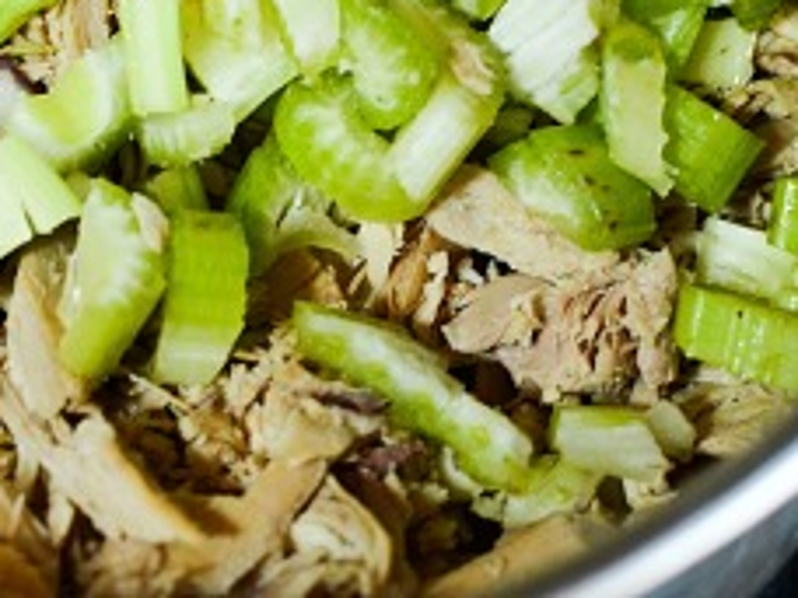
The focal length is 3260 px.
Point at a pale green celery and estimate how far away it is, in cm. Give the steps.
Location: (418, 389)
Endpoints: (295, 305), (533, 477)
Apparent size = sqrt((533 - 295)**2 + (477 - 305)**2) = 294 px
Physical size ~ 2.8 cm
Distance from the camera = focal length * physical size / apparent size = 3260 * 2.8 / 294 = 31.0 cm
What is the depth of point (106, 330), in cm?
31.3
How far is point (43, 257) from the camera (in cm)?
32.6
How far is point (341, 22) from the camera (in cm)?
32.2
